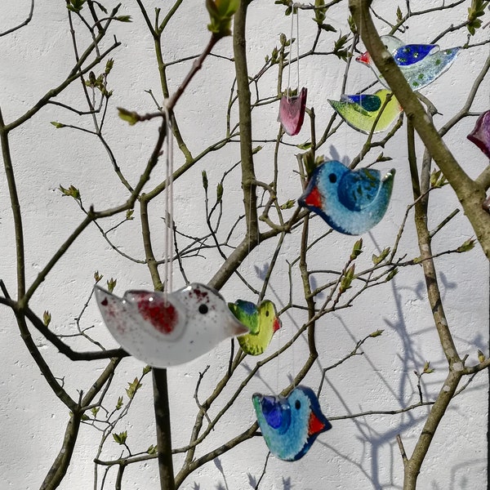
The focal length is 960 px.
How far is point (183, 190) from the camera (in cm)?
90.9
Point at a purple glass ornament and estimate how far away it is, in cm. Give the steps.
Pixel: (292, 112)
Endpoints: (287, 133), (303, 86)
Apparent size = sqrt((303 - 287)**2 + (133 - 86)**2) = 50 px
True size ~ 3.3 cm
Distance from the camera = focal length * true size / apparent size = 960 * 3.3 / 50 = 63.4 cm
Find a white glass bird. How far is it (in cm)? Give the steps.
Pixel: (168, 322)
Endpoints: (104, 320), (247, 328)
Apparent size = sqrt((247 - 104)**2 + (328 - 320)**2) = 143 px
True size ~ 8.0 cm
Distance from the camera = focal length * true size / apparent size = 960 * 8.0 / 143 = 53.7 cm
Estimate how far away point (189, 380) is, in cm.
91.2
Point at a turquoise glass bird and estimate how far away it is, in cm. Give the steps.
Pixel: (415, 61)
Endpoints: (356, 58), (453, 62)
Apparent size = sqrt((453 - 356)**2 + (62 - 58)**2) = 97 px
True size ~ 6.9 cm
Distance from the camera = focal length * true size / apparent size = 960 * 6.9 / 97 = 68.3 cm
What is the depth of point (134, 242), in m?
0.907
